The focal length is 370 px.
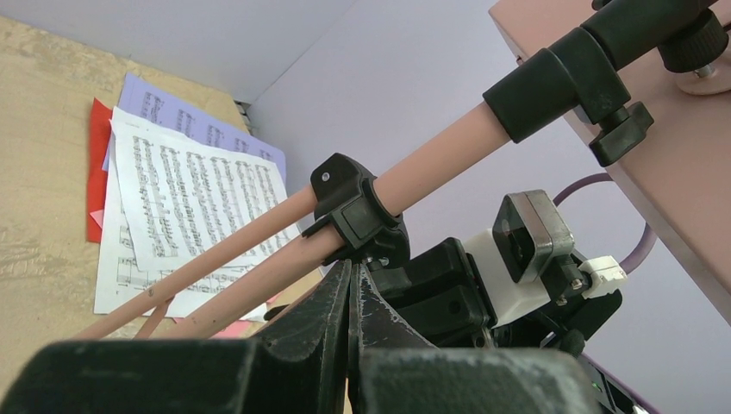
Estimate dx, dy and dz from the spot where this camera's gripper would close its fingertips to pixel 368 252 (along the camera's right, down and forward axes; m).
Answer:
(0.007, -0.005, 0.016)

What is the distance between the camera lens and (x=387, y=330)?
80 mm

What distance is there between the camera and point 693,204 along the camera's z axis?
12.3cm

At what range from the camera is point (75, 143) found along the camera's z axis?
0.432 meters

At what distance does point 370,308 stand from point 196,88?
2.358 ft

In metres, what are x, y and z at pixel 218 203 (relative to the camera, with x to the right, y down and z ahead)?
(-0.228, -0.007, 0.558)

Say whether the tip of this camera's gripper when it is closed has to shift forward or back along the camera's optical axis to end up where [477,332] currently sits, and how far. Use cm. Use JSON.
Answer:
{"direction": "forward", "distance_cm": 6.6}

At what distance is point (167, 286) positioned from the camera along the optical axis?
0.233 m

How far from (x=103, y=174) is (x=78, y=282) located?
0.141 meters

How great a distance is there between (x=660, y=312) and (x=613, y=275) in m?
0.420

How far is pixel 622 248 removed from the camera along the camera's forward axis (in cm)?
52.4

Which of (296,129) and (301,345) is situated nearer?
(301,345)

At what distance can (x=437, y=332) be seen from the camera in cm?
21.0

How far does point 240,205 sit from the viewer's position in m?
0.594

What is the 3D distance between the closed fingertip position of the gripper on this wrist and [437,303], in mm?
88

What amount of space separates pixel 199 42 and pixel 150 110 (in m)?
0.156

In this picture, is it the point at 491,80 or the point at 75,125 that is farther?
the point at 491,80

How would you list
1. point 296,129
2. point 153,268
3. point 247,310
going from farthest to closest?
point 296,129, point 153,268, point 247,310

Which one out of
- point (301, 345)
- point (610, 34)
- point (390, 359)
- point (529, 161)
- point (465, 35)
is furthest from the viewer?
point (465, 35)

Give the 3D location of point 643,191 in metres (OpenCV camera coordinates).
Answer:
(0.099, -0.006, 0.134)

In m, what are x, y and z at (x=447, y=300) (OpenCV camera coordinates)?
(0.045, 0.053, 0.215)

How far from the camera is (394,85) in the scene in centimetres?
68.2

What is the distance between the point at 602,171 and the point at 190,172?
0.605 meters

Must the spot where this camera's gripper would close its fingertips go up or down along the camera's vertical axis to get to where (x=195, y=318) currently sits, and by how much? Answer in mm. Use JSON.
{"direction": "down", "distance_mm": 29}

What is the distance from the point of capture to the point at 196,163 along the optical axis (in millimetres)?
568

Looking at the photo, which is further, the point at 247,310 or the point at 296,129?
the point at 296,129

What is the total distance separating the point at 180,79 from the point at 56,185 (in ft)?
1.124
